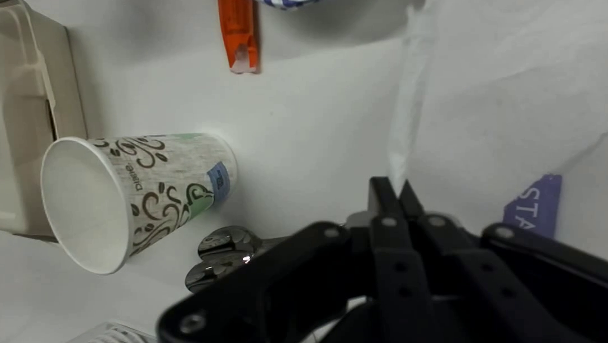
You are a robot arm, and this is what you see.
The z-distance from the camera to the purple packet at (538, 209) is 232 mm.
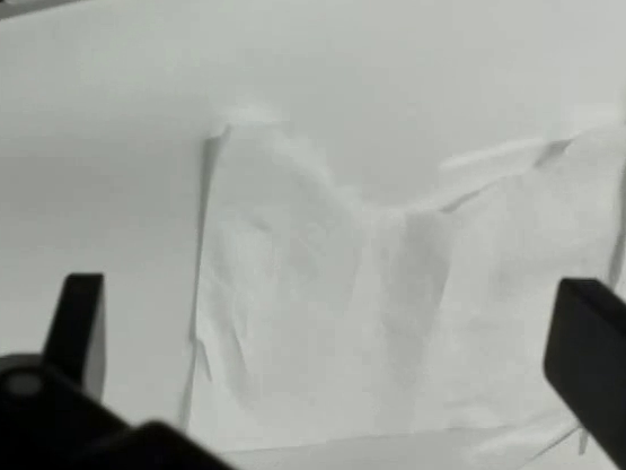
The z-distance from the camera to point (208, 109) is 370 mm.
